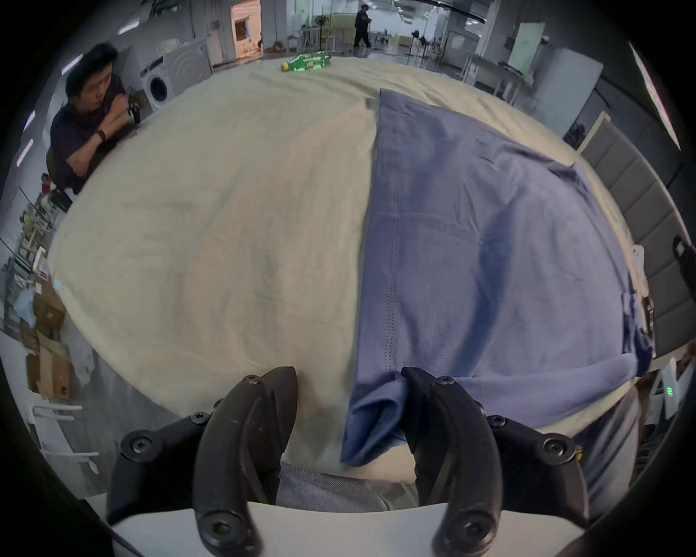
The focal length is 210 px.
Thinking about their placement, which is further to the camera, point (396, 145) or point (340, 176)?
point (396, 145)

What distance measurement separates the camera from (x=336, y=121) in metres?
0.197

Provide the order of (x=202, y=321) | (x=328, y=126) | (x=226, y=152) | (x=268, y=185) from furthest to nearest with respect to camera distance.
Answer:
(x=328, y=126)
(x=226, y=152)
(x=268, y=185)
(x=202, y=321)

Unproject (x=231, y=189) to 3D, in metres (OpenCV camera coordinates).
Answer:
(-0.099, -0.077, 0.147)

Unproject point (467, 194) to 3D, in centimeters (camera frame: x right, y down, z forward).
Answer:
(11.6, -8.3, 16.8)

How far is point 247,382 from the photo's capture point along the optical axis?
0.268ft

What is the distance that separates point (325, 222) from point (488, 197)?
17.0cm

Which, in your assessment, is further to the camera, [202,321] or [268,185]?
[268,185]

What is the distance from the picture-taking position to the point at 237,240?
12.9 cm

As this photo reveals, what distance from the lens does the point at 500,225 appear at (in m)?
0.166

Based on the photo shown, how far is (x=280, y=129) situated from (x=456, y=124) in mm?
252

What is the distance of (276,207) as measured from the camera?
14.1cm

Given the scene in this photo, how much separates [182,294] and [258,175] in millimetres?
115

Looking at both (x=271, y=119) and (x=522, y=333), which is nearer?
(x=522, y=333)

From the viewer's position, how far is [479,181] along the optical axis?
6.90 inches

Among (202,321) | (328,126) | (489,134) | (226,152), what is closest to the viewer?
(202,321)

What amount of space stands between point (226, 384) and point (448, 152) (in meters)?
0.291

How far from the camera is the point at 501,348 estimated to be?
14.9cm

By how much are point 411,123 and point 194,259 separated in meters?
0.279

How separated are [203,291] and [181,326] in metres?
0.030

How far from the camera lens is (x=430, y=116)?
22.7cm

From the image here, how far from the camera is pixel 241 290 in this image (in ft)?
0.393

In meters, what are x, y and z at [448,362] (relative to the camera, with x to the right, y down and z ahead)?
(0.080, 0.066, 0.144)
